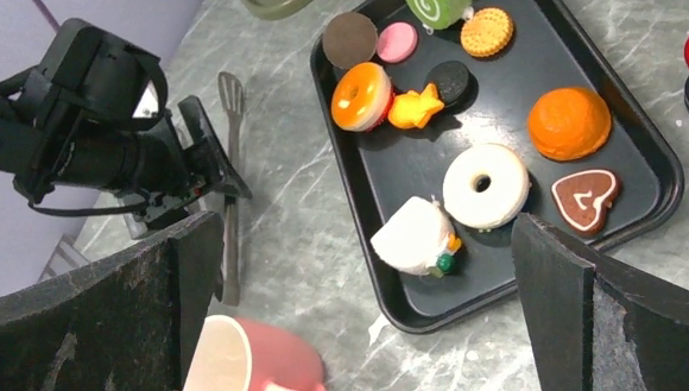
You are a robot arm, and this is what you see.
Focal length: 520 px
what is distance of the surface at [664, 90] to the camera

35.8 centimetres

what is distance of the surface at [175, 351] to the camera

12.2 centimetres

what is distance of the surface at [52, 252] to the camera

77.1 centimetres

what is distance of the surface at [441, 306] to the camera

40.8 centimetres

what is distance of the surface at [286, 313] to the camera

49.8 centimetres

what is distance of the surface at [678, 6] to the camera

36.9 centimetres

